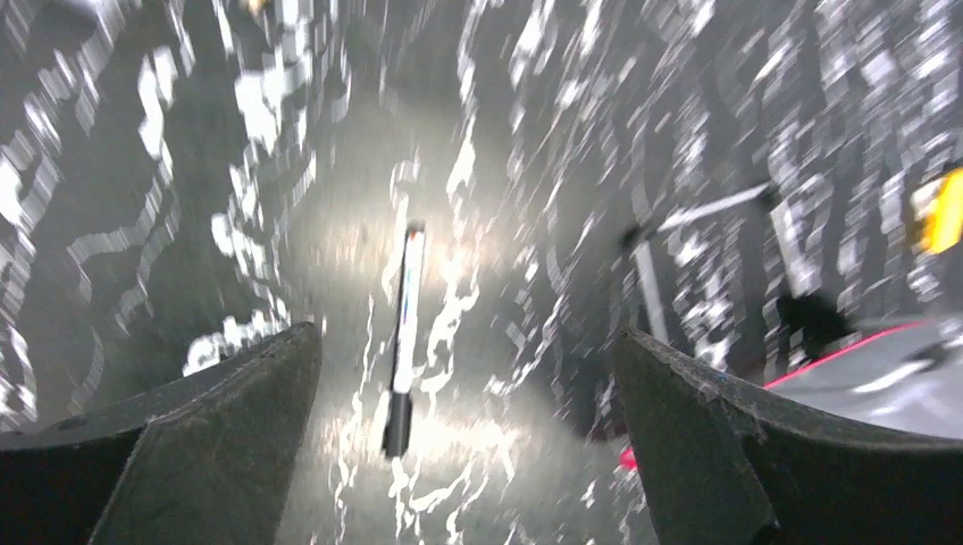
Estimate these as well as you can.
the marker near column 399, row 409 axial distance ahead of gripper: 4.8 cm
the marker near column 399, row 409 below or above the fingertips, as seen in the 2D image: Below
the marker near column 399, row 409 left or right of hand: Left
